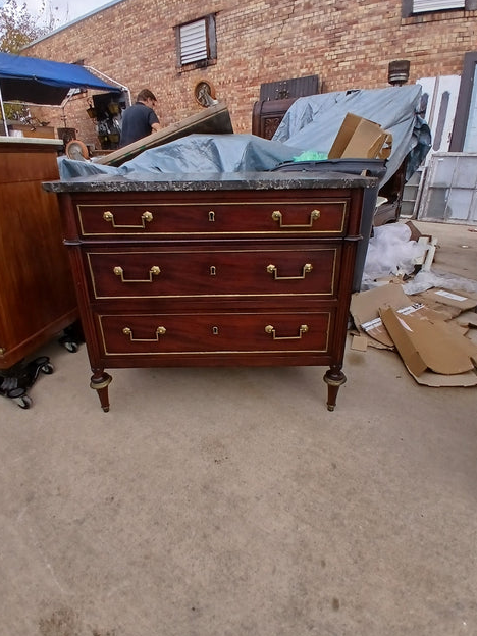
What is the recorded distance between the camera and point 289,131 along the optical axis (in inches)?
173

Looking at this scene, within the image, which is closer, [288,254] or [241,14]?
[288,254]

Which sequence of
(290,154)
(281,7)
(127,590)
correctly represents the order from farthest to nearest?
(281,7)
(290,154)
(127,590)

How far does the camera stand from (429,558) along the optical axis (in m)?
1.14

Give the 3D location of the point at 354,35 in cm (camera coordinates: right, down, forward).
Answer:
(192, -470, 589)

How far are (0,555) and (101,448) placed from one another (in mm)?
471

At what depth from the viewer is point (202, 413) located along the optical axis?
69.1 inches

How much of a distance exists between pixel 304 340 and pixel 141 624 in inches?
42.7

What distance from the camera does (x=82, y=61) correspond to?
32.5 ft

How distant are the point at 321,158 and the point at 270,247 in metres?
1.72

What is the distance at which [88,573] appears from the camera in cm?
110

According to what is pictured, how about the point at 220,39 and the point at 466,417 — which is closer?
the point at 466,417

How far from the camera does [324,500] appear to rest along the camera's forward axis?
51.8 inches

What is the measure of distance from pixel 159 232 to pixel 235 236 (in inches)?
11.8

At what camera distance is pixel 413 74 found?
5.67m

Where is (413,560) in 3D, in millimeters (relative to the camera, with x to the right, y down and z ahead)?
(522, 723, 1130)

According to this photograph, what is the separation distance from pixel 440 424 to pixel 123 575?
1394mm

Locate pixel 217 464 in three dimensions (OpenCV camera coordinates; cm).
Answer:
(-8, 58, 147)

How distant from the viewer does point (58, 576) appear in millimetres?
1091

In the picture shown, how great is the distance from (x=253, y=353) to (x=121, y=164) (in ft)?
4.69

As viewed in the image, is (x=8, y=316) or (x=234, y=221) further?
(x=8, y=316)

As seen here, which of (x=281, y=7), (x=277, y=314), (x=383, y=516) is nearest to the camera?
(x=383, y=516)

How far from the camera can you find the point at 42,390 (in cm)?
191
